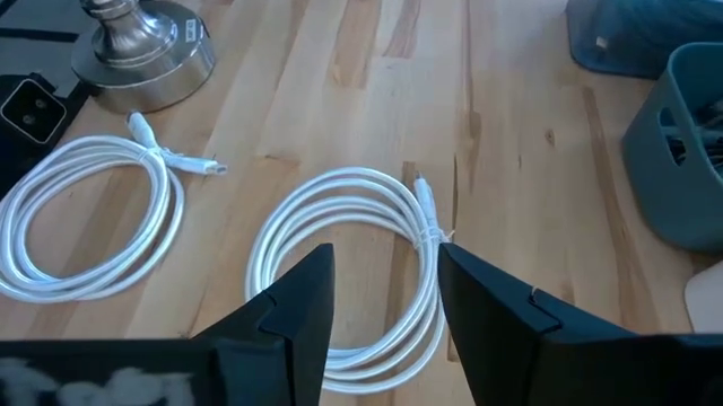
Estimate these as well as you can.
Input: Robot self-check: advance 30 centimetres in gripper direction; still short of the grey bin near (676, 187)? (yes/no)
Output: no
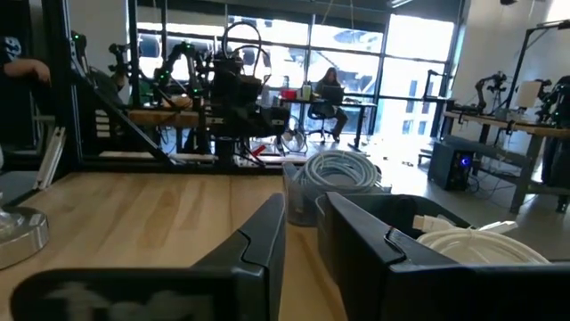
Input: Robot self-check: advance 61 centimetres in gripper direction; still short of the grey bin near (378, 204)? (yes/no)
Output: no
